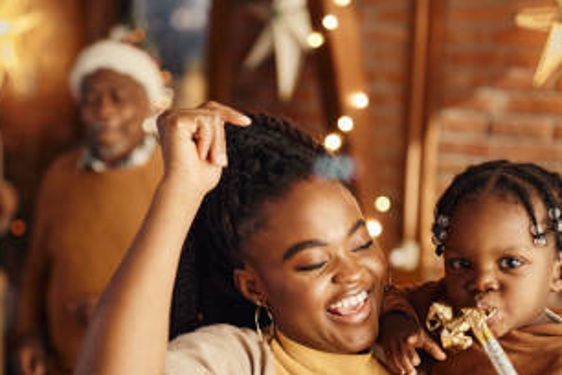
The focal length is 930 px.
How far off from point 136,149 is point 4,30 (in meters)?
2.87

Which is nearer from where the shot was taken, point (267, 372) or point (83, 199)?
point (267, 372)

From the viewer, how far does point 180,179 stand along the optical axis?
101 cm

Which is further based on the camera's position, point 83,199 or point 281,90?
point 281,90

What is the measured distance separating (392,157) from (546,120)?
25.7 inches

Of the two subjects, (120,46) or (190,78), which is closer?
(120,46)

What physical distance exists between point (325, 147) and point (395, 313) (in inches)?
9.9

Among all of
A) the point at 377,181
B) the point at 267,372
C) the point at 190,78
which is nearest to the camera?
the point at 267,372

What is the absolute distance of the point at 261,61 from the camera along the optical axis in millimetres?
4121

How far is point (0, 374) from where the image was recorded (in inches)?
164

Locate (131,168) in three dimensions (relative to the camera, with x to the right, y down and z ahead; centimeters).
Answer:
(-44, -6, 275)

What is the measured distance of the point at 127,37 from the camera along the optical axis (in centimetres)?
420

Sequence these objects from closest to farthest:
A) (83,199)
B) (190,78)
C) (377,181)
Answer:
1. (83,199)
2. (377,181)
3. (190,78)

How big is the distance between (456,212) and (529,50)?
214 centimetres

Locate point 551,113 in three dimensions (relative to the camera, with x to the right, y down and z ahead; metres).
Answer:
(0.91, -0.25, 3.16)

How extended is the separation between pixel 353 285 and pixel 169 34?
3.74 meters

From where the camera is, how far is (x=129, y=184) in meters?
2.71

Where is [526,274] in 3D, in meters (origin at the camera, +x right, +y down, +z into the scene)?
(0.32, 0.11, 1.20)

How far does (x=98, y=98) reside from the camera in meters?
2.78

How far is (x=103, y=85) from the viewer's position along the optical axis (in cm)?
278

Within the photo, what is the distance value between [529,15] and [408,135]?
4.53 feet

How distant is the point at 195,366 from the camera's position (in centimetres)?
105

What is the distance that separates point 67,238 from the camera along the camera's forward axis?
8.85 feet
